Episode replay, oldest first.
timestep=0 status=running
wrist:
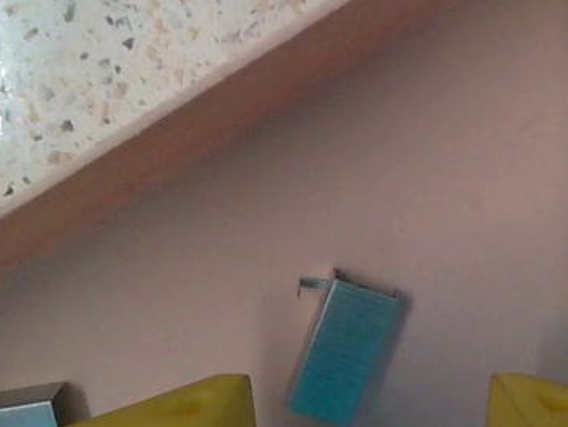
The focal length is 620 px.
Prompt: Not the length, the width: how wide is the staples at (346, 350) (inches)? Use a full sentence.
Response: The true width of the staples at (346, 350) is 0.5 in.

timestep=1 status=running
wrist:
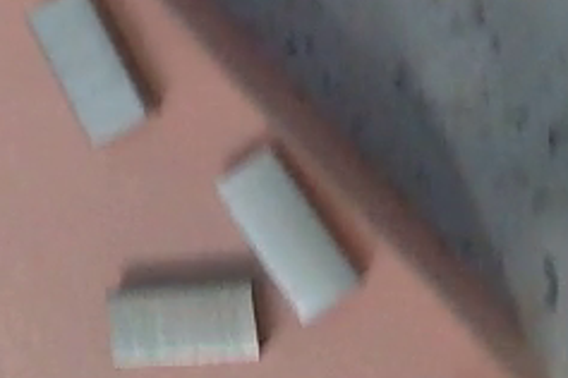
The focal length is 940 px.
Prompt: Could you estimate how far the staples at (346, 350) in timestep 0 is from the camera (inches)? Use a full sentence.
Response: The camera sees the staples at (346, 350) in timestep 0 at a depth of 4.4 in.

